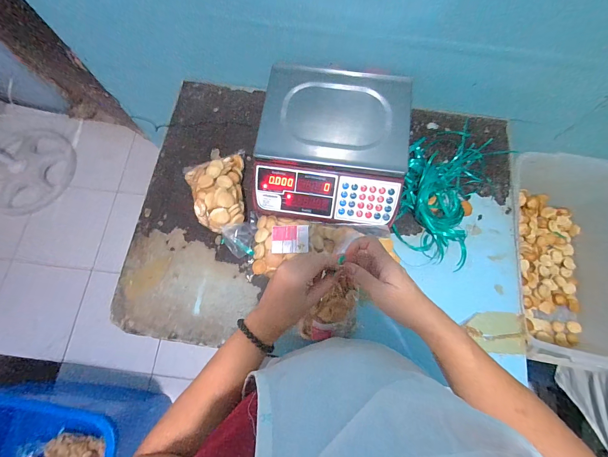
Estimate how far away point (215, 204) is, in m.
0.541
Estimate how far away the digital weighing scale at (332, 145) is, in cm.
60.2
